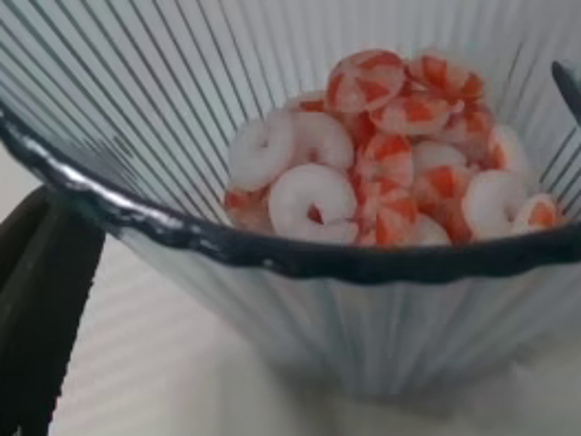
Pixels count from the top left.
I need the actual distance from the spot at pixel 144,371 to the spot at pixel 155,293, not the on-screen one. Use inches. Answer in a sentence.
The spot at pixel 144,371 and the spot at pixel 155,293 are 0.7 inches apart.
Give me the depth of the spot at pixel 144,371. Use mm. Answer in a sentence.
Looking through the camera, the spot at pixel 144,371 is about 155 millimetres away.
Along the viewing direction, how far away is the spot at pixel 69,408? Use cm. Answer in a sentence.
The camera sees the spot at pixel 69,408 at a depth of 15.3 centimetres.
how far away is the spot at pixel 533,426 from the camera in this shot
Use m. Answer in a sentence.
In camera coordinates, the spot at pixel 533,426 has a depth of 0.144 metres.
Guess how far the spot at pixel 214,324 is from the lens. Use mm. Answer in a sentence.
Looking through the camera, the spot at pixel 214,324 is about 158 millimetres away.
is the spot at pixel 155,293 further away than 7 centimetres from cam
Yes.
